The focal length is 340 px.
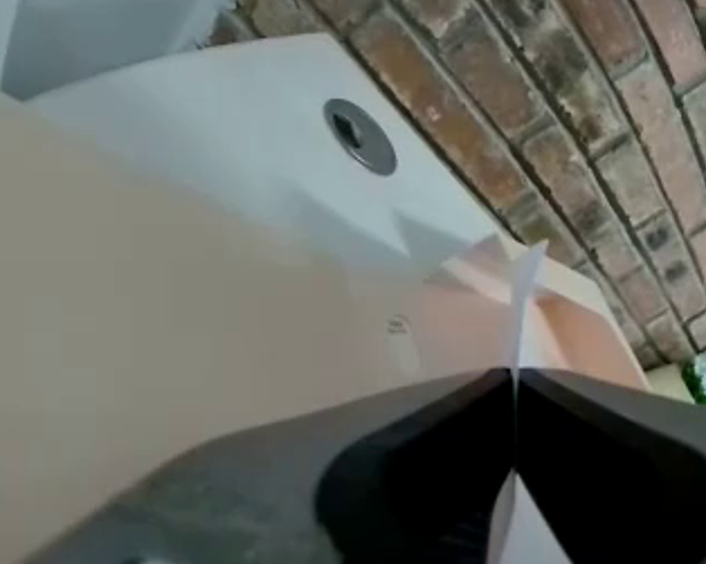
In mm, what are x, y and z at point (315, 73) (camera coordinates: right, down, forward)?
(-35, -141, 220)

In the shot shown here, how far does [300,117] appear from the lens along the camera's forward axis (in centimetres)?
18.7

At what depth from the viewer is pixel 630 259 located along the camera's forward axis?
32.2 centimetres

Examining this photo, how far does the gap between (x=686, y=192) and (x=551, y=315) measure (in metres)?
0.220

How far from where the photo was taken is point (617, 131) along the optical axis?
23.2 centimetres

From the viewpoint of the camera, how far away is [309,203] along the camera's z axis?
165 mm

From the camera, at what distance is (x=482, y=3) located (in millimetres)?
204

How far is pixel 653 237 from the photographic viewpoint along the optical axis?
11.54 inches

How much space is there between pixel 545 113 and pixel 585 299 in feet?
0.579

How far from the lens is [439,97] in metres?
0.270

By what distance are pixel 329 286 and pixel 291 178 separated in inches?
2.16

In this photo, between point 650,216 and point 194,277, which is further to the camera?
point 650,216

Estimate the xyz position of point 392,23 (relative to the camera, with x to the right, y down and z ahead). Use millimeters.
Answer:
(17, -216, 241)

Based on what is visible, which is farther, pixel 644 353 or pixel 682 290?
pixel 644 353

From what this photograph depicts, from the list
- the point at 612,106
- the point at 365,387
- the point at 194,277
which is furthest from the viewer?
the point at 612,106

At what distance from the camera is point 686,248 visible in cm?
28.8

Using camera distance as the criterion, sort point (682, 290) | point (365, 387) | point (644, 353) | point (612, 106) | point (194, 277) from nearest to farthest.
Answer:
point (194, 277) → point (365, 387) → point (612, 106) → point (682, 290) → point (644, 353)

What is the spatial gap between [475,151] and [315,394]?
26.5 cm

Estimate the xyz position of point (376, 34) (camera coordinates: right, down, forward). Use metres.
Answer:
(0.005, -0.209, 0.251)

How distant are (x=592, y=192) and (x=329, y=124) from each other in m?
0.273

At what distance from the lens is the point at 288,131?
0.177 meters

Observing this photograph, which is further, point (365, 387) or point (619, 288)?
point (619, 288)

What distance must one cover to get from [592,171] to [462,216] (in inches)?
5.96
